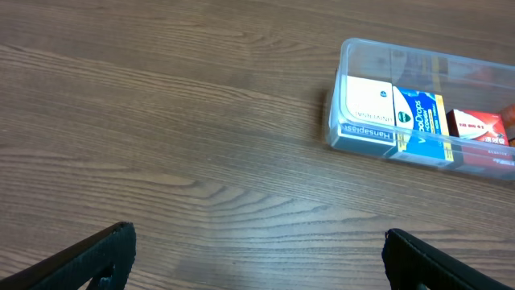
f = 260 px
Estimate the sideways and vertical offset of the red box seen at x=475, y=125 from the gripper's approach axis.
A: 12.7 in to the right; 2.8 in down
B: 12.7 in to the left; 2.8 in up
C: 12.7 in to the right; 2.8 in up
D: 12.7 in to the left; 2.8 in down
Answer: A
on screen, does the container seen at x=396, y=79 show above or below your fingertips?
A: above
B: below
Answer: A
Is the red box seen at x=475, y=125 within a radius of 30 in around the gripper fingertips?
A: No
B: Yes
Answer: B
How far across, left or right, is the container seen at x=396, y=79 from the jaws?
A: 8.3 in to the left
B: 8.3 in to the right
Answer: B
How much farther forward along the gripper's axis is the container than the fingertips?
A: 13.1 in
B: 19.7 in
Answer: A
